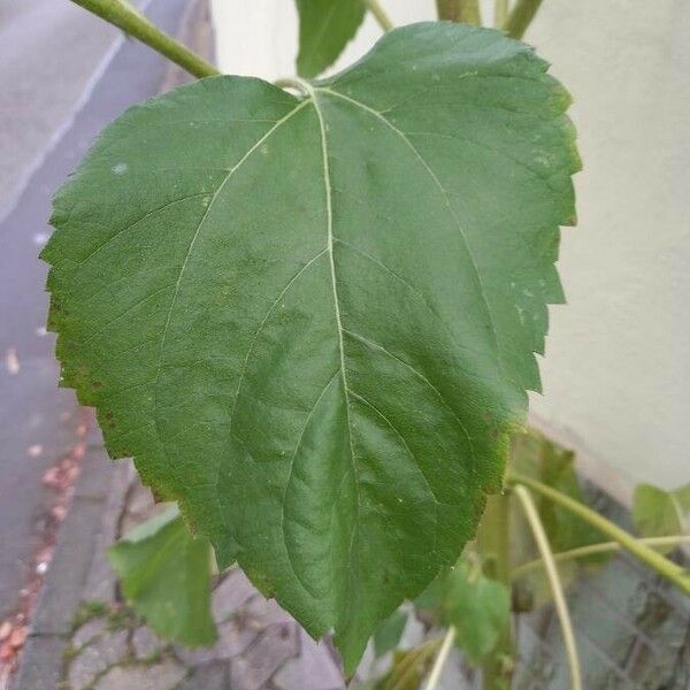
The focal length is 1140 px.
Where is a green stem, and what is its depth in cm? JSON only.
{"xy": [500, 573], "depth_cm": 70.2}
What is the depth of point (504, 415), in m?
0.447
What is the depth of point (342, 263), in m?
0.455
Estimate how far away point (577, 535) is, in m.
0.797
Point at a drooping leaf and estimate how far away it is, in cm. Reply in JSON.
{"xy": [323, 308], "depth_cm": 45.4}
